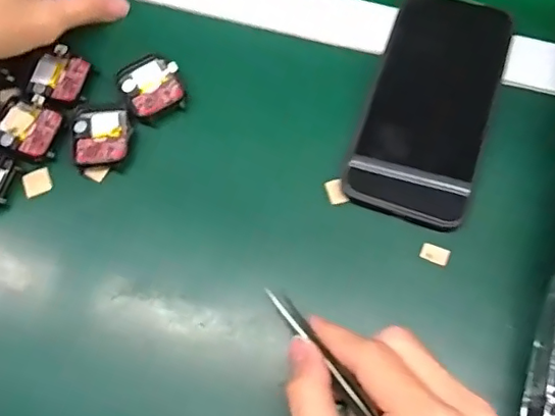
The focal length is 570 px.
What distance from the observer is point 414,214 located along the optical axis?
0.344 meters

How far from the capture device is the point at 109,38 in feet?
1.291

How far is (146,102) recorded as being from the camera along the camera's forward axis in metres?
0.371

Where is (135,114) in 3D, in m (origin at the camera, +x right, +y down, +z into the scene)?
(-0.091, -0.061, 0.367)

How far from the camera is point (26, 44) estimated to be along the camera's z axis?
13.67 inches

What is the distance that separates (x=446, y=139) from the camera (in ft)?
1.325

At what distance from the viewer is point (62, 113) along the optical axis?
0.367 m

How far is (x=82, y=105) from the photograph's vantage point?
0.370 metres

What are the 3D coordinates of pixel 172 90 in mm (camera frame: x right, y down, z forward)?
(-68, -78, 373)

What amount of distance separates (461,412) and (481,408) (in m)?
0.012

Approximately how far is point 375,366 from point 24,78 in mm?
289

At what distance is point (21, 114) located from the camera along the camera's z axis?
36.9 cm

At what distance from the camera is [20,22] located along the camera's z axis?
13.24 inches

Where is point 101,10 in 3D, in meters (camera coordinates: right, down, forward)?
(-0.119, -0.135, 0.384)
